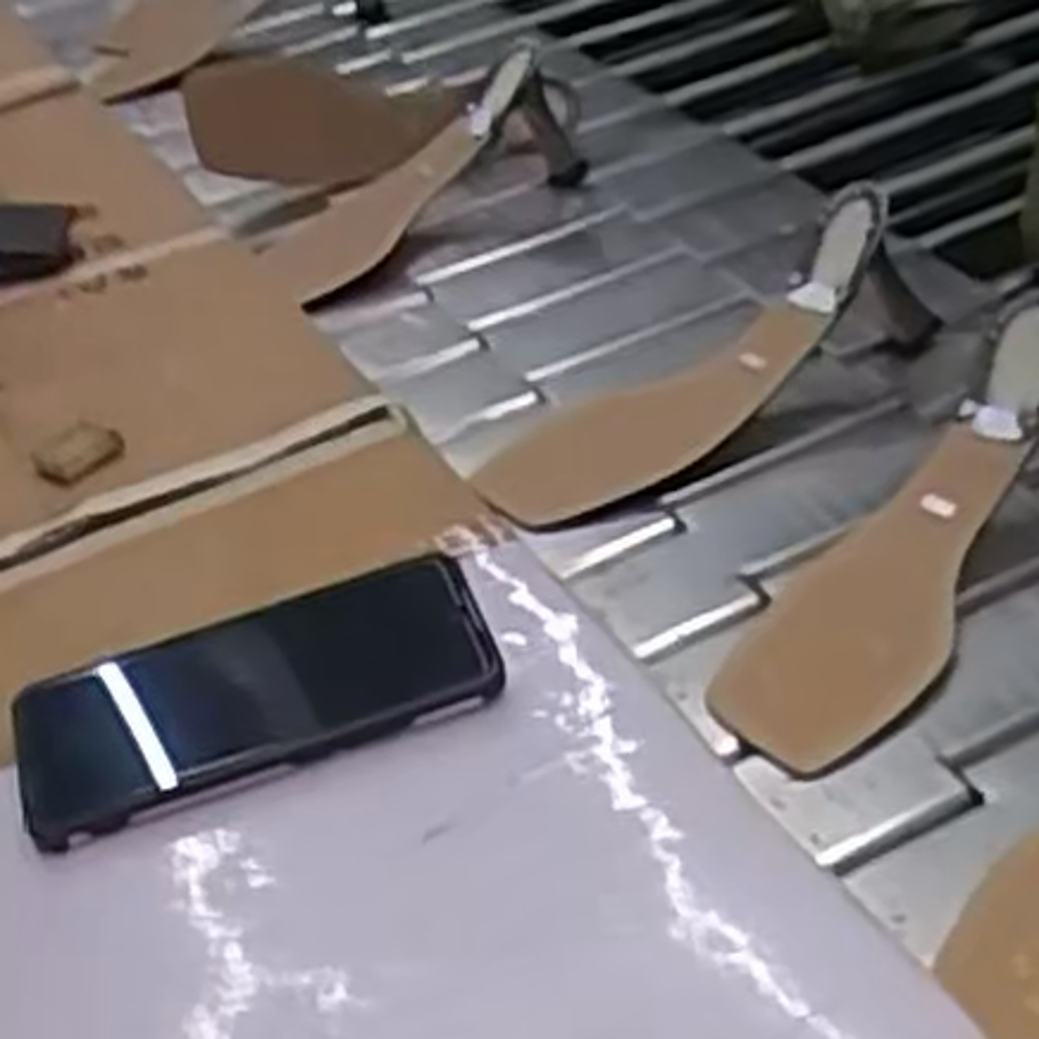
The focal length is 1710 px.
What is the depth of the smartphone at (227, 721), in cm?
60.1
